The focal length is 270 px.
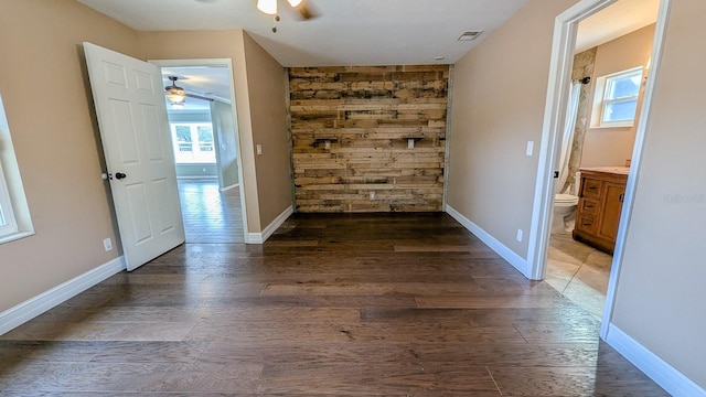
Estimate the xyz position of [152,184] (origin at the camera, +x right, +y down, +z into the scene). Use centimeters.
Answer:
(-216, -15, 294)

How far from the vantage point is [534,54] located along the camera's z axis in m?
2.37

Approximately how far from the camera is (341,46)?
3473 millimetres

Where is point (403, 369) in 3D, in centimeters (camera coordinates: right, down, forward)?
(28, 94, 149)

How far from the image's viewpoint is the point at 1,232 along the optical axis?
6.13 ft

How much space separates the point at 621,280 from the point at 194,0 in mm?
3693

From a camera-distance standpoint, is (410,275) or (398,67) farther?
(398,67)

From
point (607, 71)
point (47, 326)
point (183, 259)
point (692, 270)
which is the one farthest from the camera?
point (607, 71)

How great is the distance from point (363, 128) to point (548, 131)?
2876mm

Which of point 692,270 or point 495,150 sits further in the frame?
point 495,150

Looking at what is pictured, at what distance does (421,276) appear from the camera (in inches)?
99.8

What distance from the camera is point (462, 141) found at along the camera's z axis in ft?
13.3

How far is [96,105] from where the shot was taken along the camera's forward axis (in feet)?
7.66

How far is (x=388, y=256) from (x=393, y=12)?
2431 millimetres

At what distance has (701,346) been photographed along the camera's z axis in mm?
1221

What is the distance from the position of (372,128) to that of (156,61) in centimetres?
300

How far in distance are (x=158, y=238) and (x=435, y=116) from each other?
4.29m

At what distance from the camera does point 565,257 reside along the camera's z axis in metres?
2.93

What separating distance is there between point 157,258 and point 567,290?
4009mm

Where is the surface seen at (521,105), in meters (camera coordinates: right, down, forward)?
(1.59, -0.88, 2.58)

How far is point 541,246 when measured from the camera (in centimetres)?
237

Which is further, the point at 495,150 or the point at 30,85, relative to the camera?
the point at 495,150

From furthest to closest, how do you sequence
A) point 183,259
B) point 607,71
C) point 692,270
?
point 607,71 > point 183,259 > point 692,270
